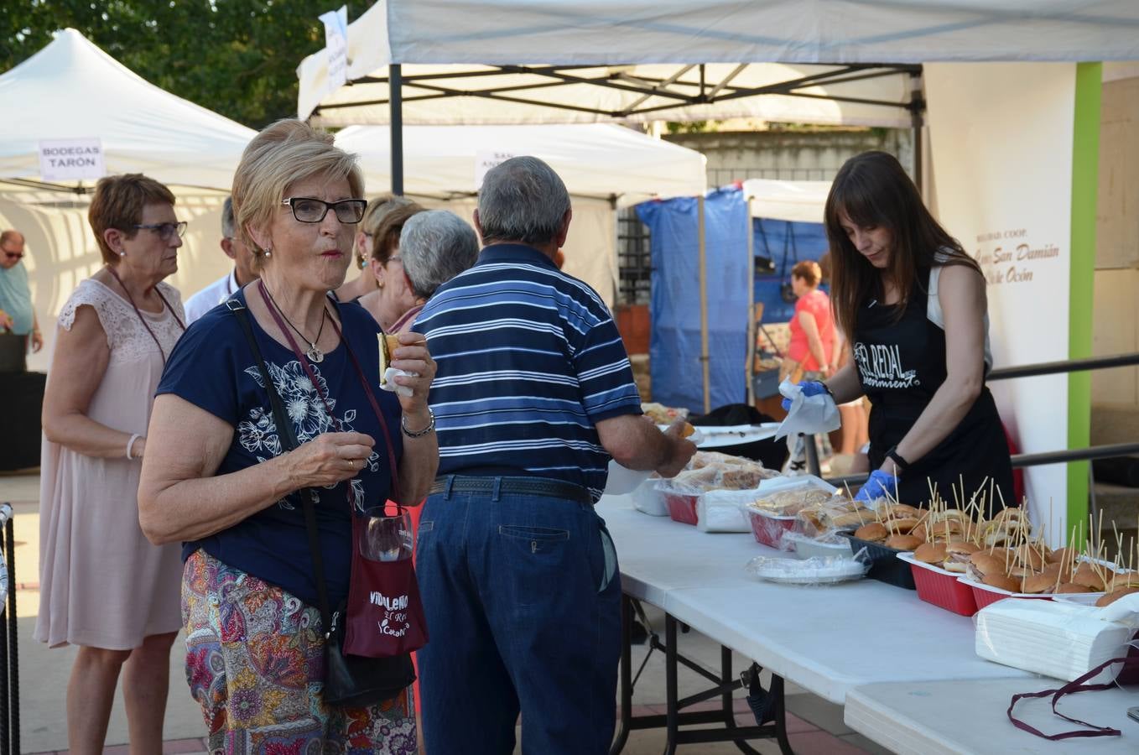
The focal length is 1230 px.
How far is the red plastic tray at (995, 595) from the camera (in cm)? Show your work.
Edges: (957, 578), (1051, 598)
Real span ~ 18.3 cm
Span in the image = sqrt((1051 - 957)**2 + (598 - 578)**2) = 96 px
Distance from the camera = focal length * real span / span in the image = 1230 * 18.3 / 96 = 234.5 cm
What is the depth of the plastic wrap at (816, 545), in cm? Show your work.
Edges: (780, 543), (852, 550)
Real span ~ 17.1 cm
Span in the image = sqrt((852 - 780)**2 + (550 - 543)**2) = 72 px
Distance from the camera = focal length * real span / span in the image = 1230 * 17.1 / 72 = 292.1 cm
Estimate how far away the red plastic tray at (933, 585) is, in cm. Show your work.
Edges: (898, 555), (976, 612)
Real span ~ 19.5 cm
Span in the image = sqrt((976 - 898)**2 + (612 - 555)**2) = 97 px
Distance from the camera = focal length * real span / span in the image = 1230 * 19.5 / 97 = 247.3 cm
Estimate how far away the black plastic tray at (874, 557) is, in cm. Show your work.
Edges: (843, 532), (915, 588)
Real span ~ 20.3 cm
Span in the image = sqrt((915 - 843)**2 + (588 - 532)**2) = 91 px
Distance from the camera = focal length * real span / span in the image = 1230 * 20.3 / 91 = 274.4 cm
